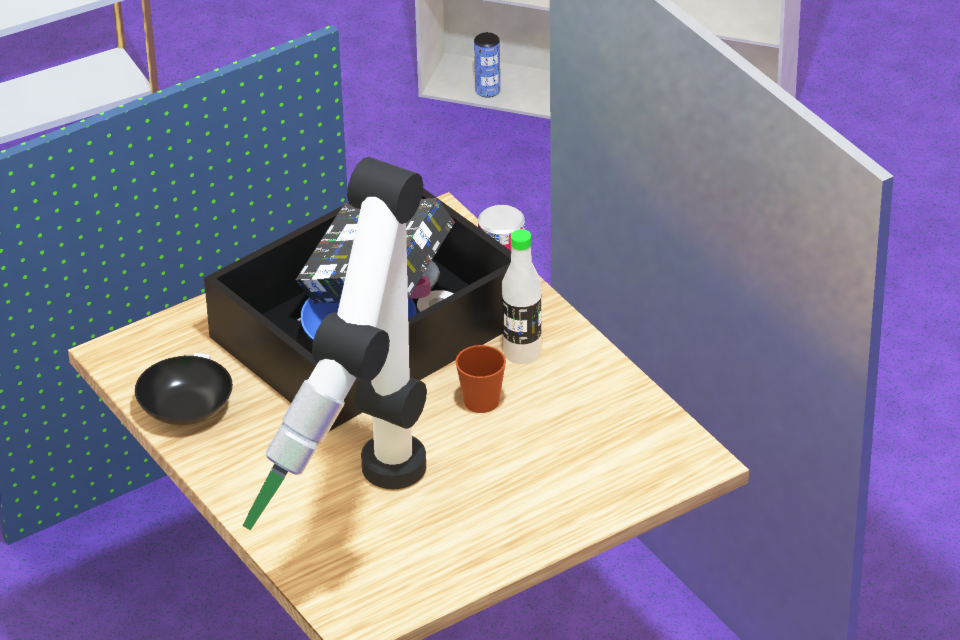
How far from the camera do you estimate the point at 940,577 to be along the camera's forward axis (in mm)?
5665

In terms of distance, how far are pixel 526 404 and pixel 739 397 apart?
0.440m

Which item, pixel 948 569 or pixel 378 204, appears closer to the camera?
pixel 378 204

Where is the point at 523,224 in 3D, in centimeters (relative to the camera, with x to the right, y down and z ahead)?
(6.9, -15.1, 514.4)

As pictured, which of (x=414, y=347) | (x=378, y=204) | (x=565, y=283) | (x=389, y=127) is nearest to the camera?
(x=378, y=204)

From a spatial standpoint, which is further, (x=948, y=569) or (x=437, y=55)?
(x=437, y=55)

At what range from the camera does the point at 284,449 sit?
4423mm

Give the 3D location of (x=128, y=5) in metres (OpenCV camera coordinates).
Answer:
(-0.765, -0.684, 7.066)

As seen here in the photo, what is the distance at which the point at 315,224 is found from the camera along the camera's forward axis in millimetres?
5129

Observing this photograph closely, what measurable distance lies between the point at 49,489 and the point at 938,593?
157.3cm

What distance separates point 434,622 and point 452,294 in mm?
595

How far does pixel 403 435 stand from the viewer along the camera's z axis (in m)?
4.791

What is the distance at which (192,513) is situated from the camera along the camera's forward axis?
5824 millimetres

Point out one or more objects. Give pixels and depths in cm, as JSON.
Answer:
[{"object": "cup", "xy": [481, 377], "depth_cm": 489.8}]

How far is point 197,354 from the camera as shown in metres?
5.057

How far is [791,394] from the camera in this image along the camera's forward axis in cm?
509.3

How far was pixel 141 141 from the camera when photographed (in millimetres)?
5431

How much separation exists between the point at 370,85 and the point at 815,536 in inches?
78.06
